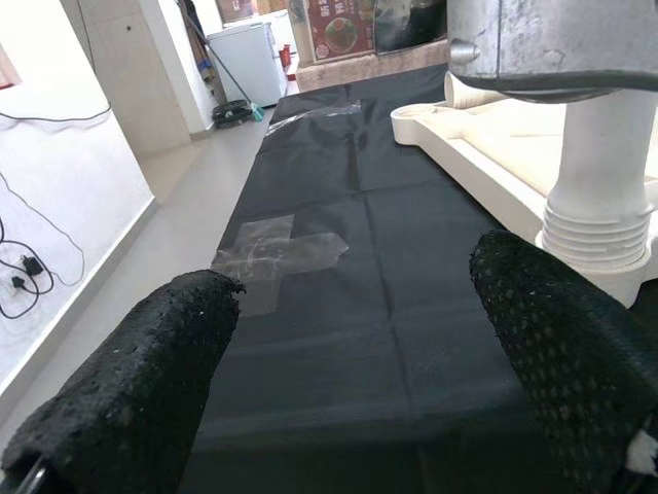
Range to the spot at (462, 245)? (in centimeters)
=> ~33.0 cm.
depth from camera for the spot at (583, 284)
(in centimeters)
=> ~7.3 cm.
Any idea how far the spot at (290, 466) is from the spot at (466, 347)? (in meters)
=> ~0.121 m.
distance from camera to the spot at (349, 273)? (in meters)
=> ~0.334 m.
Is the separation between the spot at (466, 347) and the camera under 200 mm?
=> No.
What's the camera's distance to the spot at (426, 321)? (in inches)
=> ~10.7 in.
